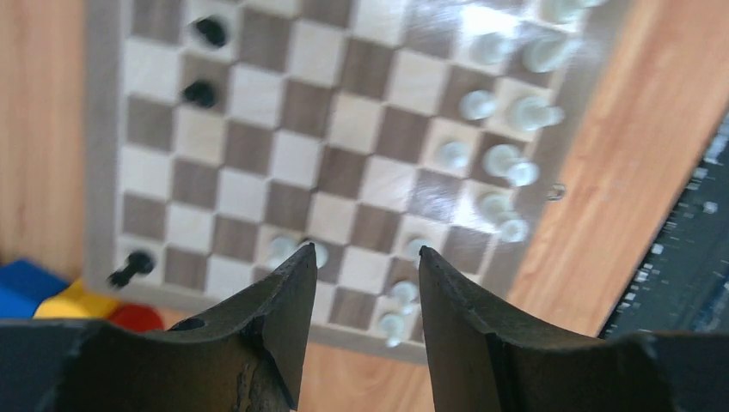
Operator: Need to know the nearer one: the surface at (695, 307) or the surface at (522, 59).
Robot: The surface at (522, 59)
Operator: From where the camera sits, does the surface at (155, 359) lie nearer than the surface at (590, 78)?
Robot: Yep
Operator: what is distance between the surface at (522, 59) and the surface at (695, 307)
Robot: Roughly 24.1 centimeters
Operator: What distance separates the surface at (227, 71) from the camera?
Robot: Roughly 20.9 centimeters
Operator: What's the camera depth reading for the surface at (152, 328)?
Robot: Roughly 28.1 centimeters
